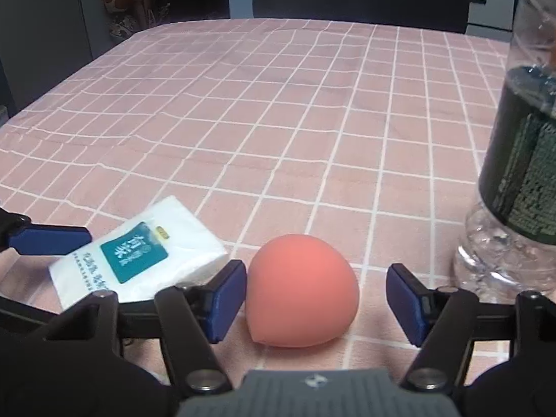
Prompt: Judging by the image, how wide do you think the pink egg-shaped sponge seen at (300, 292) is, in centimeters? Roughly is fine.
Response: 4 centimeters

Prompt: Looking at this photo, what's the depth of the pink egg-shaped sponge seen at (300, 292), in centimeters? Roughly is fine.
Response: 13 centimeters

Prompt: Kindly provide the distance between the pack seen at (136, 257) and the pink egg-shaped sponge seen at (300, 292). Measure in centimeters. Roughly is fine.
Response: 11 centimeters

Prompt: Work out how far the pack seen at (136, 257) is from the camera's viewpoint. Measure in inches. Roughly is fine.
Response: 7 inches

